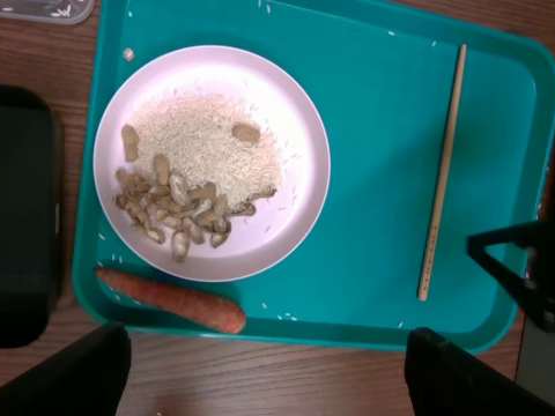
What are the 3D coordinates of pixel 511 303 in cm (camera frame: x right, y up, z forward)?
(23.2, -9.4, 37.4)

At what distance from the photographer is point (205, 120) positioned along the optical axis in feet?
0.987

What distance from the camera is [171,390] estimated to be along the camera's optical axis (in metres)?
0.334

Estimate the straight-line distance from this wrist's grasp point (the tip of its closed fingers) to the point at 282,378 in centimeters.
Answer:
28.8

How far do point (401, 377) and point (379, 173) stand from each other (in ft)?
0.679

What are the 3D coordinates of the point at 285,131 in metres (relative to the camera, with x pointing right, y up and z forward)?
(0.006, 0.065, 0.317)

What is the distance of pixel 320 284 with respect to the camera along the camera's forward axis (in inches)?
13.62

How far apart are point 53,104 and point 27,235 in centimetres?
10.6

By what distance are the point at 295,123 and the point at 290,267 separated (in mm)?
127

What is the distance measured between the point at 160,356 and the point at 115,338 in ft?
0.887

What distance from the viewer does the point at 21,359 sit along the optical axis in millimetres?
305

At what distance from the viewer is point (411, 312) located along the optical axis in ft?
1.205

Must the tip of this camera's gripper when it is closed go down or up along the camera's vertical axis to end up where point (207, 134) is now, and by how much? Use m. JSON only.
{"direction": "up", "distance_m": 0.093}

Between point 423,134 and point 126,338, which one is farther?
point 423,134

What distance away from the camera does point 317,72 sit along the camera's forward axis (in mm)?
324

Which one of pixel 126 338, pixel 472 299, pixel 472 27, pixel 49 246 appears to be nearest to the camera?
pixel 126 338

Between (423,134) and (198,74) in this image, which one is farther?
(423,134)

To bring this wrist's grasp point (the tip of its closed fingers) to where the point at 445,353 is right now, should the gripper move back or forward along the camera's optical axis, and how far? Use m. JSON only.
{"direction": "back", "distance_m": 0.018}

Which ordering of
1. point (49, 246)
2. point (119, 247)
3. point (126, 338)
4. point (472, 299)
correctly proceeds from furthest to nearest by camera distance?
point (472, 299)
point (119, 247)
point (49, 246)
point (126, 338)

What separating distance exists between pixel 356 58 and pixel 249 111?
0.108m

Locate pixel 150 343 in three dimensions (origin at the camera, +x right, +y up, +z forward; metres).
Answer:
(-0.111, -0.119, 0.326)

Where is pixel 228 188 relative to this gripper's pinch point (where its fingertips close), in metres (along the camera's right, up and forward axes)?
(-0.037, 0.049, 0.209)

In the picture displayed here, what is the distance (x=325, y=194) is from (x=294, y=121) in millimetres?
66

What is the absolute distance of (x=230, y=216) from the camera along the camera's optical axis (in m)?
0.311

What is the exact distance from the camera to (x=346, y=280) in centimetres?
35.0

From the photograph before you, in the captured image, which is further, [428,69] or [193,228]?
[428,69]

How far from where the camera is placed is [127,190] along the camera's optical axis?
0.294 meters
